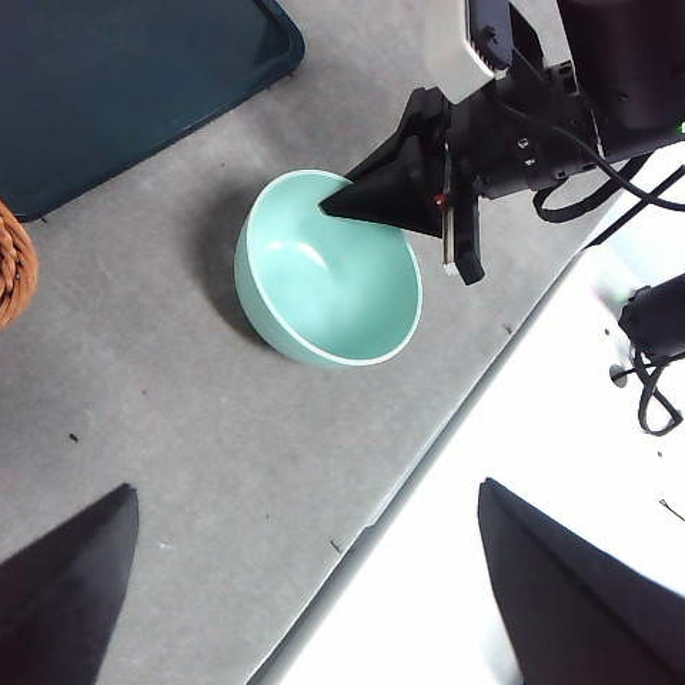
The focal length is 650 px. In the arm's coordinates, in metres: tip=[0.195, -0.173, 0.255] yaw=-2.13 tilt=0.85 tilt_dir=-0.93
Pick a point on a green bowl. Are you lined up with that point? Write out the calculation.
Green bowl: at (330, 288)
Spot straight below the gripper: (133, 580)
Offset right in the picture: about 0.103 m
Offset up in the picture: about 0.177 m
Picture right, in the arm's axes = (cos(yaw), sin(yaw)) = (cos(-2.13), sin(-2.13)) = (-0.531, -0.848)
Picture up, in the arm's axes = (-sin(yaw), cos(yaw)) = (0.848, -0.531)
Move = offset right * picture right + offset up * picture up = 0.103 * (-0.531, -0.848) + 0.177 * (0.848, -0.531) = (0.095, -0.181) m
Target = tip + move = (0.195, -0.173) + (0.095, -0.181) = (0.290, -0.354) m
Length of the move = sqrt(0.095^2 + (-0.181)^2) = 0.204 m
Lined up (within 0.02 m)? 0.204 >= 0.02, so no
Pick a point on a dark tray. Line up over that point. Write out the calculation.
Dark tray: at (53, 93)
Spot straight below the gripper: (133, 580)
Offset right in the picture: about -0.078 m
Offset up in the picture: about 0.265 m
Picture right, in the arm's axes = (cos(yaw), sin(yaw)) = (cos(-2.13), sin(-2.13)) = (-0.531, -0.848)
Picture up, in the arm's axes = (-sin(yaw), cos(yaw)) = (0.848, -0.531)
Move = offset right * picture right + offset up * picture up = -0.078 * (-0.531, -0.848) + 0.265 * (0.848, -0.531) = (0.266, -0.075) m
Target = tip + move = (0.195, -0.173) + (0.266, -0.075) = (0.461, -0.248) m
Length of the move = sqrt(0.266^2 + (-0.075)^2) = 0.276 m
Lined up before moving (within 0.02 m)? 0.276 >= 0.02, so no
